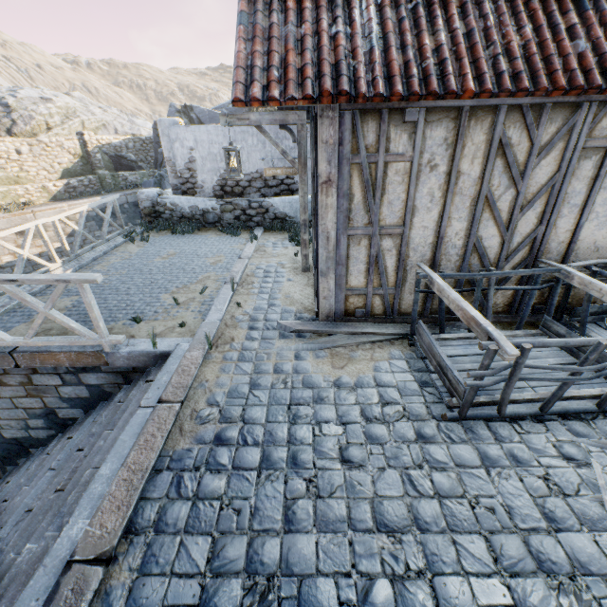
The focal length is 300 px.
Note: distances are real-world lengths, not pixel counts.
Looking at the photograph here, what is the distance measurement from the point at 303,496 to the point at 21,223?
55.0 feet

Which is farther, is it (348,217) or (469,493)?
(348,217)

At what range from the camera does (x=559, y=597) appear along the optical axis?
192cm

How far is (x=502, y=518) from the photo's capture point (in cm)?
233

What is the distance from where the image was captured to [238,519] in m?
2.38

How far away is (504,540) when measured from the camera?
86.7 inches

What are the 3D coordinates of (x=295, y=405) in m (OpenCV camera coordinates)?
(-0.09, 1.13, 3.37)

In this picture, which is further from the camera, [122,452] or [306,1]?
[306,1]

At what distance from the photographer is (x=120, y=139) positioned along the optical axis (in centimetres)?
1938

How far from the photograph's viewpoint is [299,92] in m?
3.24

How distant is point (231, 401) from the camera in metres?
3.44

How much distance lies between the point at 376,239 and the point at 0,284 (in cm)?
484

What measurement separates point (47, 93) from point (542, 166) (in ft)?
113

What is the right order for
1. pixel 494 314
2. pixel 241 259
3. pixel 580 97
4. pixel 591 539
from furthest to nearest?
pixel 241 259
pixel 494 314
pixel 580 97
pixel 591 539

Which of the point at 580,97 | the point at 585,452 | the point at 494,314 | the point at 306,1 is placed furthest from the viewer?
the point at 494,314

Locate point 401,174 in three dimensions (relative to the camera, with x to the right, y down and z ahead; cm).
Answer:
(120, -158, 371)

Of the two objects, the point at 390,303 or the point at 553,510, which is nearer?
the point at 553,510

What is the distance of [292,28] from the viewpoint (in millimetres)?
3463

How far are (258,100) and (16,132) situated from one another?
25.1 m

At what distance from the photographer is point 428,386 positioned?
11.7 ft

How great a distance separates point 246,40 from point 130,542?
4979mm

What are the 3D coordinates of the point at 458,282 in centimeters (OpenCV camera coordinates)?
(223, -31, 437)

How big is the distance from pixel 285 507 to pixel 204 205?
9.48 meters
